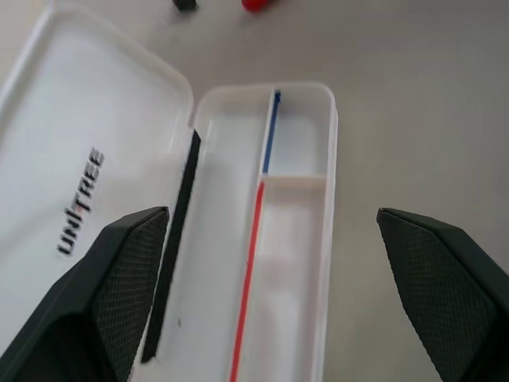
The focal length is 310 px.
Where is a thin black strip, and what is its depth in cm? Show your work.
Location: (188, 178)
Edge pixels: (147, 362), (197, 133)
Span in the image = √((197 − 147)² + (362 − 133)²) = 234 px
True span ≈ 13.0 cm
Distance = focal length × true span ÷ span in the image = 310 × 13.0 ÷ 234 = 17.2 cm
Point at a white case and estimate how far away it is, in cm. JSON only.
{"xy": [83, 89], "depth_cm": 16.0}
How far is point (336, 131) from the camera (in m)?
0.180
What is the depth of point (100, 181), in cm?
15.7
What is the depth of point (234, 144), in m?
0.198
